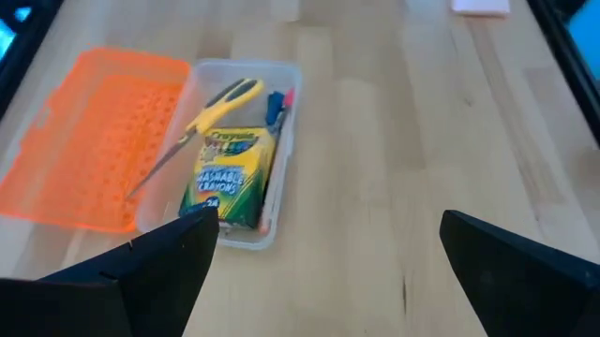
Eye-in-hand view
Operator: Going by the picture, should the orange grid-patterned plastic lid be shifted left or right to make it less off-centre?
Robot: right
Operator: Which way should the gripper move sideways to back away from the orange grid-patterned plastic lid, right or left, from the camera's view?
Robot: right
